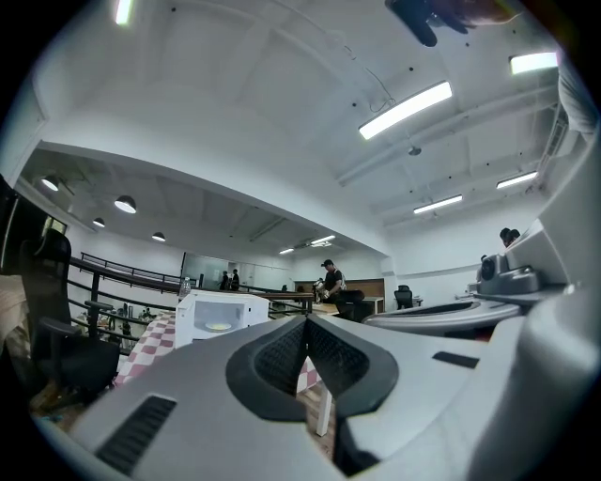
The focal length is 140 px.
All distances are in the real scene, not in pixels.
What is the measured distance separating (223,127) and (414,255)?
565.0 cm

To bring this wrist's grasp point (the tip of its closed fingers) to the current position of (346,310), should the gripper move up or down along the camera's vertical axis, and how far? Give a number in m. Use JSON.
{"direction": "down", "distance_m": 0.811}

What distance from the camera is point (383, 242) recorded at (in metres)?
4.130

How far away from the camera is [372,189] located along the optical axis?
3.308 m

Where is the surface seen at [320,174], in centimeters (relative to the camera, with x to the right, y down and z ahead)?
(37.6, -141.3, 274.0)

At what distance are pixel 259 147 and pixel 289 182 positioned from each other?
0.750 m

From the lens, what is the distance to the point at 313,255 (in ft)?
19.540

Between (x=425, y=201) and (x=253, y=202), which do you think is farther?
(x=425, y=201)

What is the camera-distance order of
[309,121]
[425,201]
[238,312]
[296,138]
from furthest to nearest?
[425,201]
[296,138]
[309,121]
[238,312]

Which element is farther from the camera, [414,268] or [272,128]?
[414,268]

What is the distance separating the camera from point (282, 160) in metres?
2.166

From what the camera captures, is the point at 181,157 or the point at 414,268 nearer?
the point at 181,157

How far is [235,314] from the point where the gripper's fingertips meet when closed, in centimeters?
104.5

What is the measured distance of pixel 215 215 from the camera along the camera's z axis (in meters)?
4.695

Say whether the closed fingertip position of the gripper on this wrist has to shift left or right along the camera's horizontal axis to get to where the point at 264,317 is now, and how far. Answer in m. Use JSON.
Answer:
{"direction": "left", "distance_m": 0.239}

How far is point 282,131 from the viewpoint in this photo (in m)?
2.203

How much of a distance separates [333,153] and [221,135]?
2.081 m

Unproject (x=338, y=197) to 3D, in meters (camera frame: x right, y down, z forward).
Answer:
(0.791, -0.988, 2.977)

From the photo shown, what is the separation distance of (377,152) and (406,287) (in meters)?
3.118

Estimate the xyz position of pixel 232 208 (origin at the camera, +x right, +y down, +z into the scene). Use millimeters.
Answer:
(-2291, -1137, 4301)

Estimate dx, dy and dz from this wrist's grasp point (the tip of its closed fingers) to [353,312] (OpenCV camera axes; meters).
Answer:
(0.617, 0.800, 1.469)

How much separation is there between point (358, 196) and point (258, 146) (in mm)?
2766

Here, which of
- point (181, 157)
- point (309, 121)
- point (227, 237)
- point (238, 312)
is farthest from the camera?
point (227, 237)

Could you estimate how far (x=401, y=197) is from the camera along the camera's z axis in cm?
333.0

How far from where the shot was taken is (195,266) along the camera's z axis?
4892mm

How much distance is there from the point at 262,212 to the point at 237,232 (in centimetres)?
205.8

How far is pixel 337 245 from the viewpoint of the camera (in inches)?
218.50
